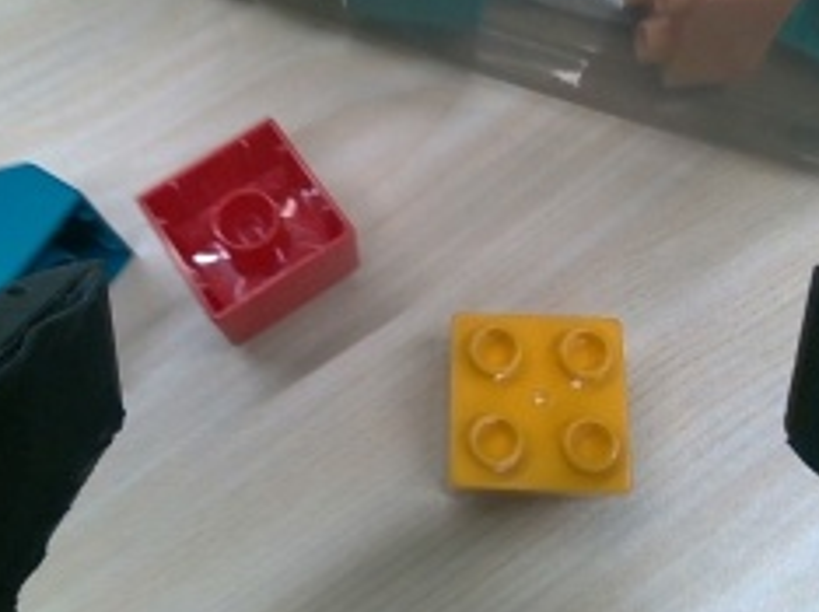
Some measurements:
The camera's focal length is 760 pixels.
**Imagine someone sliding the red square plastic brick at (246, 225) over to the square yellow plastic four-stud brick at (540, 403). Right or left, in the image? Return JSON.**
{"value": "right"}

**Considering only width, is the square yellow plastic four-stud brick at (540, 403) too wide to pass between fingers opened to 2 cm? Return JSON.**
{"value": true}

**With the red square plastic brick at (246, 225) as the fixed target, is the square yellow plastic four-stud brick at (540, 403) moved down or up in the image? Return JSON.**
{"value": "up"}

